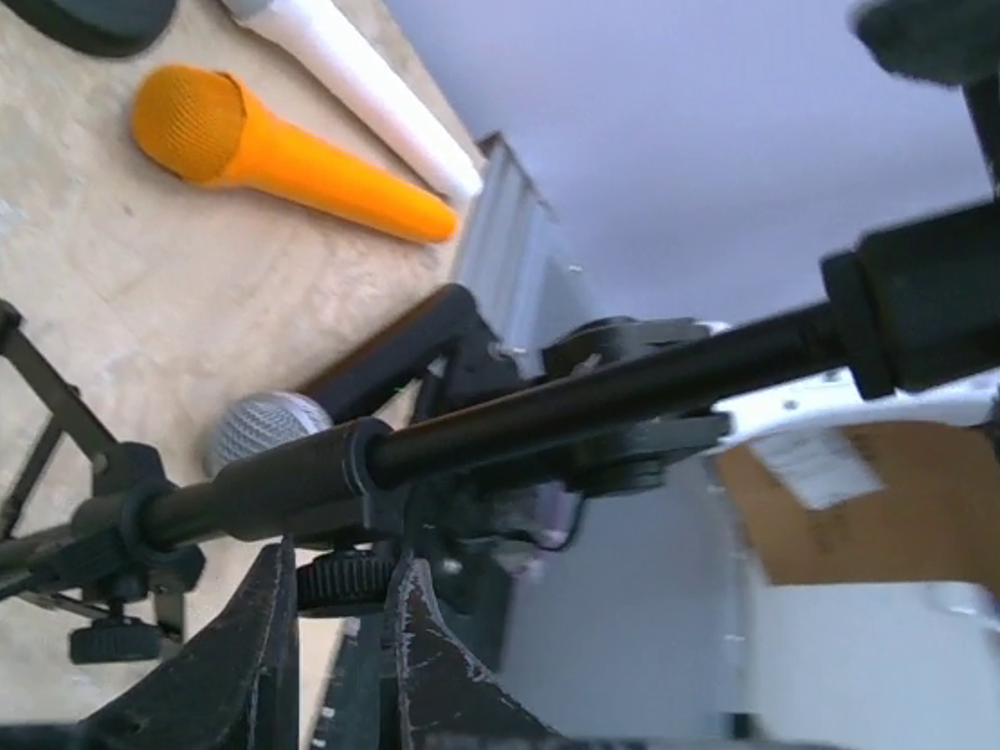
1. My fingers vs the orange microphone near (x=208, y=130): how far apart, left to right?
Left 6.6 centimetres.
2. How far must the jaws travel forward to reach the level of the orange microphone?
Approximately 23.2 centimetres.
